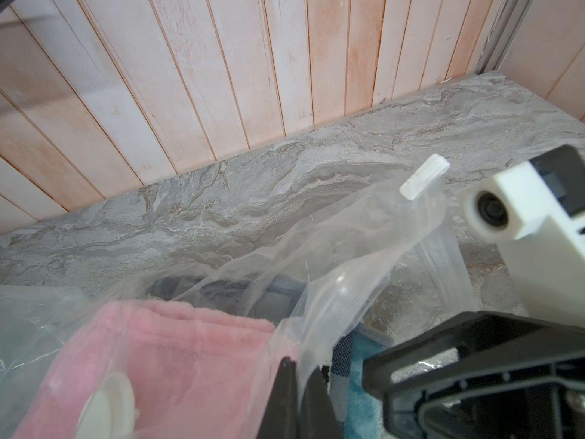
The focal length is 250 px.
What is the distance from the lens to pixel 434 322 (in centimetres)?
27.7

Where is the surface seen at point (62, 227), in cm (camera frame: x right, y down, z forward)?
(-37.1, 1.3, 41.4)

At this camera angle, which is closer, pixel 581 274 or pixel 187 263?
pixel 581 274

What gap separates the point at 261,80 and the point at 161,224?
26.9 cm

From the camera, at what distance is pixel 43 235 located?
1.344 ft

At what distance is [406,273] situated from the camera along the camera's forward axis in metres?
0.311

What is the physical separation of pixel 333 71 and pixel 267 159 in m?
0.189

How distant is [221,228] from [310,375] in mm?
320

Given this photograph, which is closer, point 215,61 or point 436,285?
point 436,285

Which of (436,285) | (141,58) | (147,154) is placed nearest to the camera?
(436,285)

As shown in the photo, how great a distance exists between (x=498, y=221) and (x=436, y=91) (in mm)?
488

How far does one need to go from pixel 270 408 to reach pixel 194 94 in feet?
1.407

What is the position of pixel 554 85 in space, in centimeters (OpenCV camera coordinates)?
(49.6, -23.6, 46.6)

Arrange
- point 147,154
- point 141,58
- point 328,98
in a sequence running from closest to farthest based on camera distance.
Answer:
point 141,58
point 147,154
point 328,98

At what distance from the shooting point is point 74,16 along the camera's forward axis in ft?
0.990

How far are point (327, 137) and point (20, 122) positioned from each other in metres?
0.445

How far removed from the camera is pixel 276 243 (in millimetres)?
353

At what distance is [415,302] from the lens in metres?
0.292

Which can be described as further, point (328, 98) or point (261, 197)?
point (328, 98)

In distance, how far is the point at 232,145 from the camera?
0.479 metres

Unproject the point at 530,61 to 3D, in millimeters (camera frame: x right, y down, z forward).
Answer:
(468, -290, 486)

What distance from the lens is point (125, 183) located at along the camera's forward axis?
457mm

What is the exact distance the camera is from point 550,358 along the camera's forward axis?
93 millimetres
